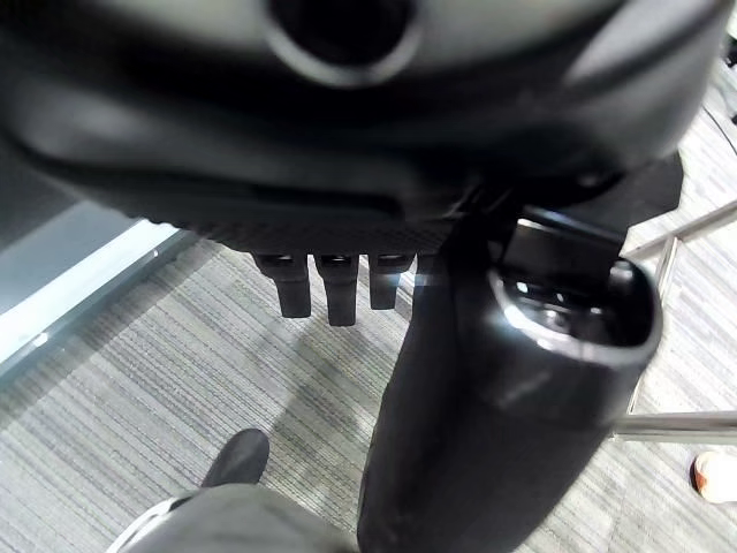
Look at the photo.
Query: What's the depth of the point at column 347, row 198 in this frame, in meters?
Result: Approx. 0.07 meters
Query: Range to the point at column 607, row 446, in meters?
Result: Approx. 0.65 meters
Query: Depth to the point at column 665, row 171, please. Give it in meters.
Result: Approx. 0.07 meters
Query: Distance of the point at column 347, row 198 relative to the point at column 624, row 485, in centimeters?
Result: Approx. 83 centimeters
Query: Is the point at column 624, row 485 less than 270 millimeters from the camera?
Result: No
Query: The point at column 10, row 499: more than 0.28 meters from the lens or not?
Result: Yes
